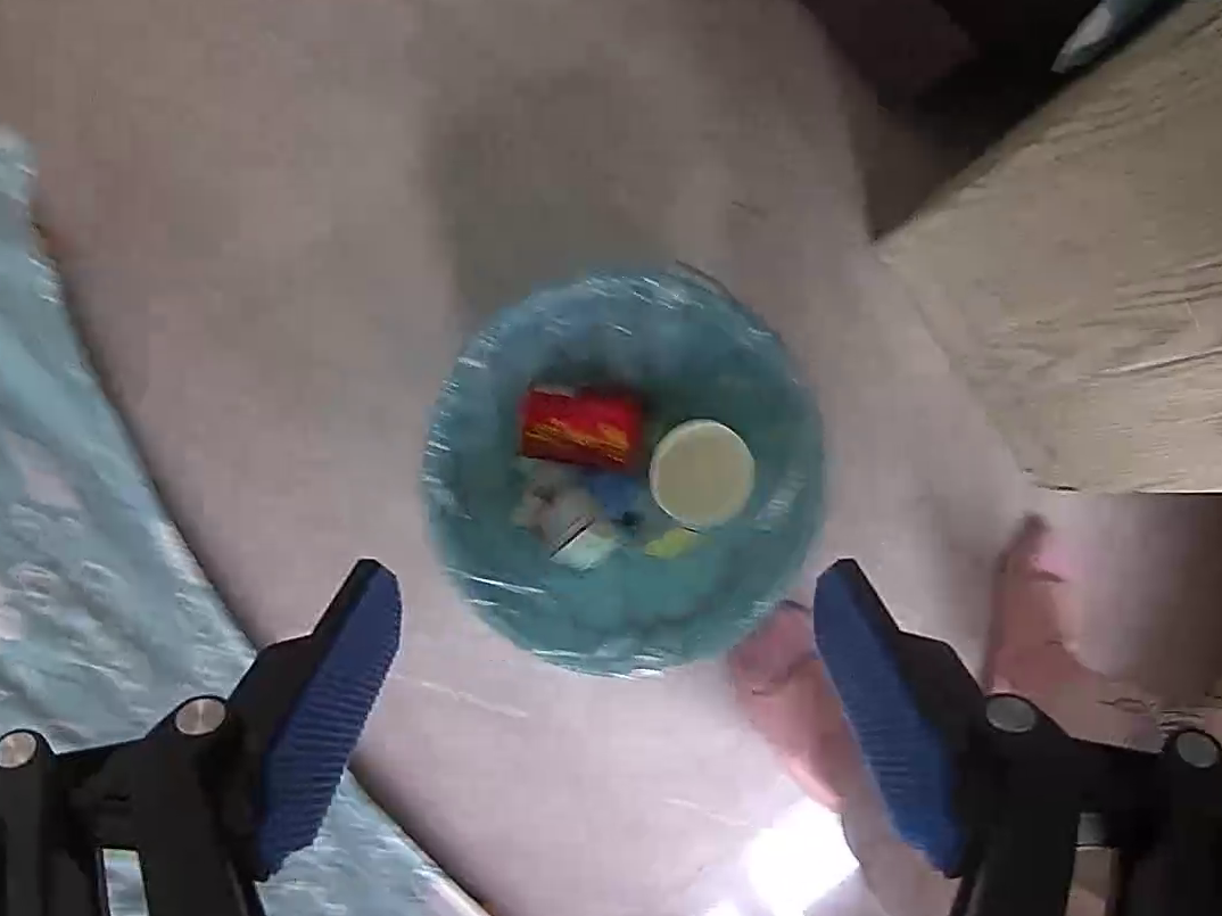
Query: how wide the object seen at (725, 607) is?
Result: around 23.4 cm
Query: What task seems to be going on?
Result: It looks like items are being put into or picked out of a bin.
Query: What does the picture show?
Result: An open gripper with blue ribbed pads is above a round teal, plastic-lined container holding a few small items, with a pale floor, a wooden surface and someone's bare skin nearby.
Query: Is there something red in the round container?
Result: Yes, there is a red item in it.
Query: The object seen at (725, 607) is how far from the camera?
Result: around 41.6 cm
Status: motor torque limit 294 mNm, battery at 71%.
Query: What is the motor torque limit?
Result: The motor torque limit is 294 mNm.
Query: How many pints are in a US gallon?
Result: There are eight pints in a US gallon.
